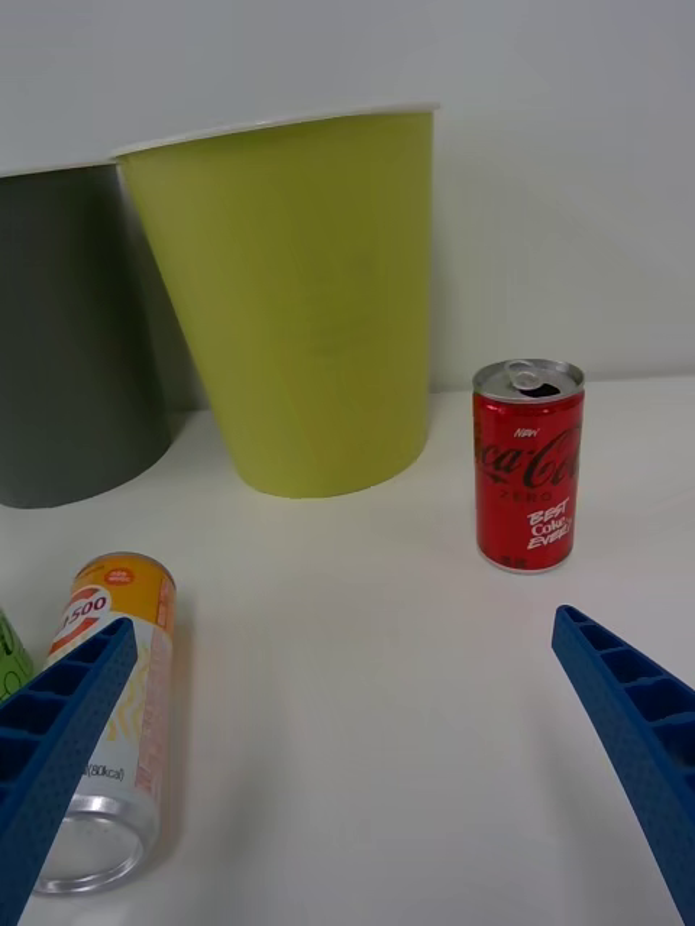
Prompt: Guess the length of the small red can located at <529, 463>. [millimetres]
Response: Around 111 mm, longest side.

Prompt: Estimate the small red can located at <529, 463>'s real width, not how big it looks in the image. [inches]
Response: 1.9 in wide.

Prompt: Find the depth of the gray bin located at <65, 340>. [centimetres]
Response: Roughly 39.0 cm from the viewpoint.

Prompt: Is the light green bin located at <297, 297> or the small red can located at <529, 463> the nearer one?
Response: Looks like the small red can.

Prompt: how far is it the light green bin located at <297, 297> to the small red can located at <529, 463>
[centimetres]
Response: My estimate is 15.8 cm.

